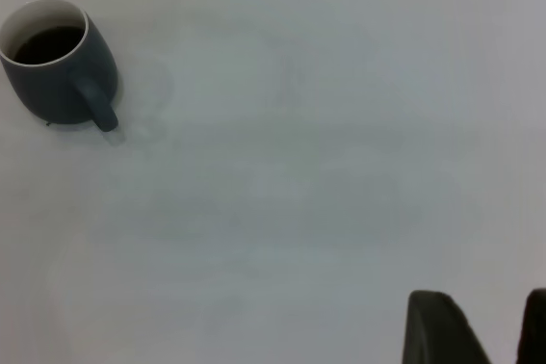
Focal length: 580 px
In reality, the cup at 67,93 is 9 cm wide.
